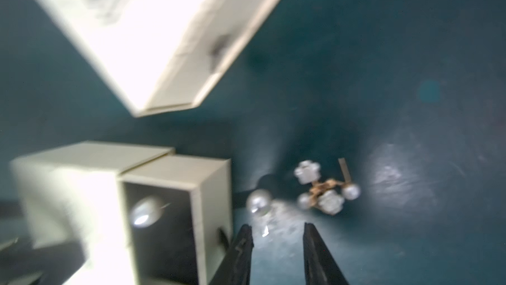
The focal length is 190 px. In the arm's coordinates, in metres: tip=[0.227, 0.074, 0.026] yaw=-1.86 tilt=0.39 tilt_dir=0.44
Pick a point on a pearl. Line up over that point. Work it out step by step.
Pearl: pixel (260, 198)
Going straight down, the gripper lands at: (279, 214)
Gap right in the image ≈ -0.011 m
Gap up in the image ≈ 0.010 m
Image right, in the arm's axes = (cos(yaw), sin(yaw)) = (cos(-1.86), sin(-1.86)) = (-0.285, -0.958)
Image up, in the arm's axes = (-sin(yaw), cos(yaw)) = (0.958, -0.285)
Move = gap right × image right + gap up × image up = -0.011 × (-0.285, -0.958) + 0.010 × (0.958, -0.285) = (0.013, 0.008) m
New position = tip + move = (0.227, 0.074) + (0.013, 0.008) = (0.240, 0.082) m
Length of the move = √(0.013² + 0.008²) = 0.015 m
Lined up before the move (within 0.02 m)? 0.015 < 0.02, so yes
